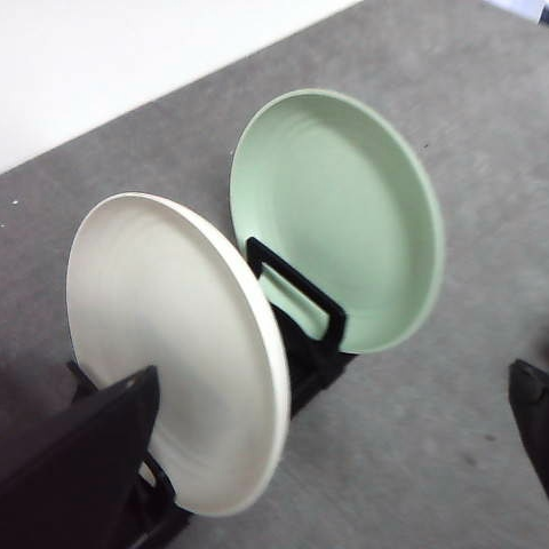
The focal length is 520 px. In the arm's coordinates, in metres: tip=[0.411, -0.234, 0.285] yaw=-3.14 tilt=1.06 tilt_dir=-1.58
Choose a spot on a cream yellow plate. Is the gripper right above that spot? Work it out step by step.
Cream yellow plate: at (173, 343)
Where the gripper would land: below the picture
Offset right in the picture ≈ -0.104 m
Offset up in the picture ≈ 0.120 m
Picture right, in the arm's axes = (cos(yaw), sin(yaw)) = (cos(-3.14), sin(-3.14)) = (-1.000, -0.002)
Picture up, in the arm's axes = (-sin(yaw), cos(yaw)) = (0.002, -1.000)
Move = offset right × picture right + offset up × picture up = -0.104 × (-1.000, -0.002) + 0.120 × (0.002, -1.000) = (0.104, -0.120) m
Target = tip + move = (0.411, -0.234) + (0.104, -0.120) = (0.515, -0.354) m
Distance to move = √(0.104² + (-0.120)²) = 0.159 m
Lined up (within 0.02 m)? 0.159 ≥ 0.02, so no
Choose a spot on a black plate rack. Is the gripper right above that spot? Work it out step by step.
Black plate rack: at (303, 331)
Where the gripper would land: below the picture
Offset right in the picture ≈ -0.023 m
Offset up in the picture ≈ 0.173 m
Picture right, in the arm's axes = (cos(yaw), sin(yaw)) = (cos(-3.14), sin(-3.14)) = (-1.000, -0.002)
Picture up, in the arm's axes = (-sin(yaw), cos(yaw)) = (0.002, -1.000)
Move = offset right × picture right + offset up × picture up = -0.023 × (-1.000, -0.002) + 0.173 × (0.002, -1.000) = (0.023, -0.173) m
Target = tip + move = (0.411, -0.234) + (0.023, -0.173) = (0.434, -0.407) m
Distance to move = √(0.023² + (-0.173)²) = 0.175 m
Lined up (within 0.02 m)? 0.175 ≥ 0.02, so no
